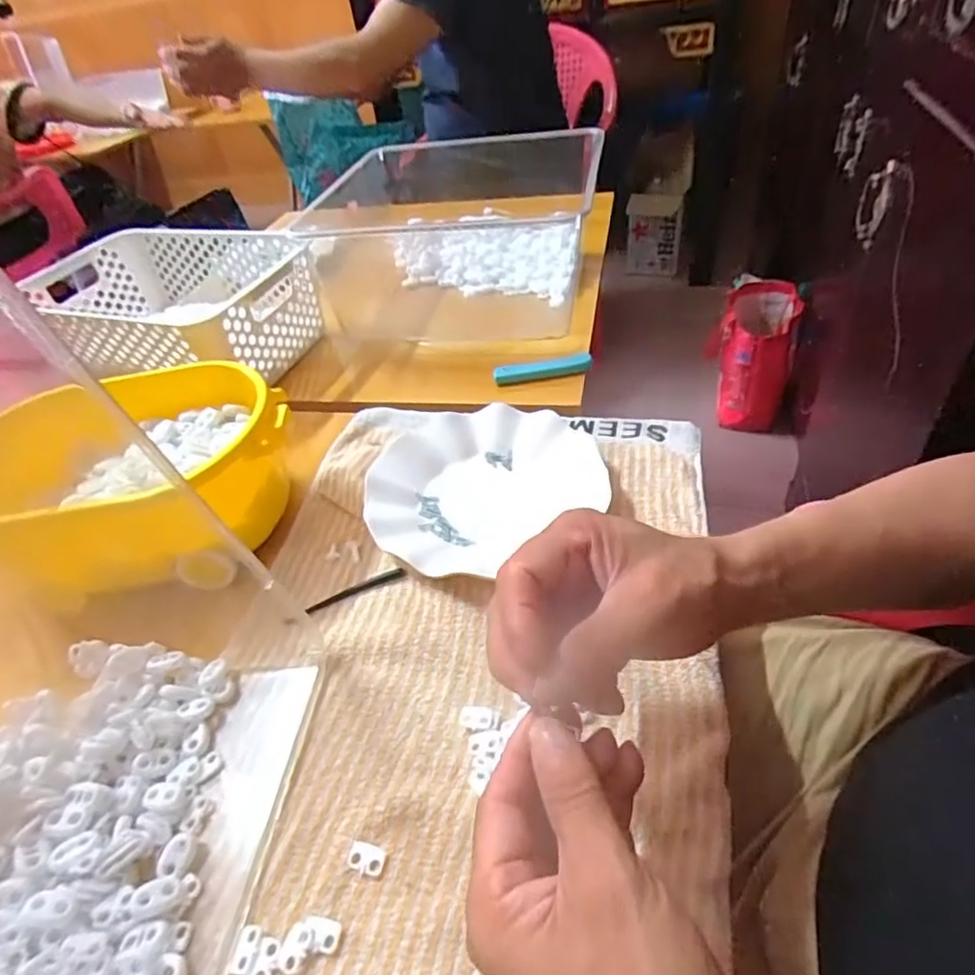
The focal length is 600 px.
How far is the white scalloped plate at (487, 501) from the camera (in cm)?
48.7
